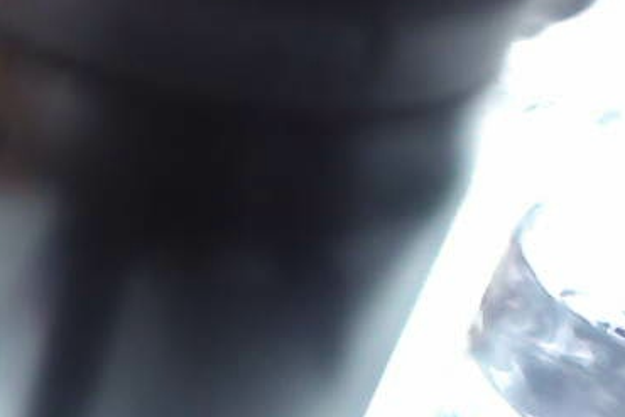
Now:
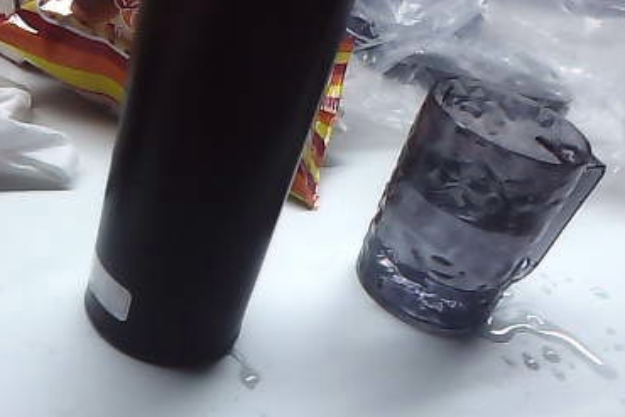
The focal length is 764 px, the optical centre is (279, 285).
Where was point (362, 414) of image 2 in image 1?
out of view
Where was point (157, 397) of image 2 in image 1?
out of view
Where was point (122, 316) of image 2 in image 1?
out of view
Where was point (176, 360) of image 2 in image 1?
out of view
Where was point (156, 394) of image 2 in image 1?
out of view
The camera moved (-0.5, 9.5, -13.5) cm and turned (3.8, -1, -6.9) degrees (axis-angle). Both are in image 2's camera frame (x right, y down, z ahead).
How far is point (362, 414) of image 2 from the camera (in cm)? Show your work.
Match in image 1: out of view, so can't triangulate
Estimated depth ≈ 30.9 cm
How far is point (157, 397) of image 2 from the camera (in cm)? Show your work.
Match in image 1: out of view, so can't triangulate
Estimated depth ≈ 28.5 cm
